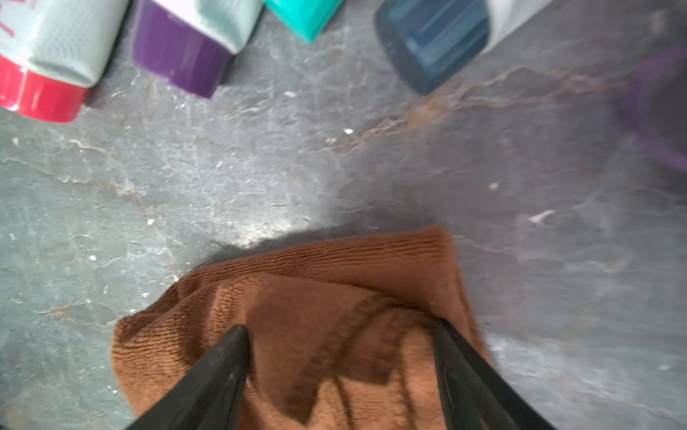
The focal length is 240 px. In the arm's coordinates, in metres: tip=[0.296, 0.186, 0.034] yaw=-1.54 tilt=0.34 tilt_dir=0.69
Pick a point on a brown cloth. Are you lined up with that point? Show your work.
Brown cloth: pixel (335, 303)
Spot straight below the gripper: (350, 312)
Error right in the image ≈ -0.001 m
Error up in the image ≈ 0.020 m
Image right, in the arm's axes = (cos(yaw), sin(yaw)) = (cos(-1.54), sin(-1.54)) = (0.031, -1.000)
Image up, in the arm's axes = (-sin(yaw), cos(yaw)) = (1.000, 0.031)
Move = error right · image right + error up · image up = -0.001 · (0.031, -1.000) + 0.020 · (1.000, 0.031) = (0.020, 0.002) m
New position = tip + move = (0.296, 0.186) + (0.020, 0.002) = (0.316, 0.188) m
Length of the move = √(0.020² + 0.002²) = 0.02010 m
Lined up (within 0.02 m)? 0.02010 ≥ 0.02, so no
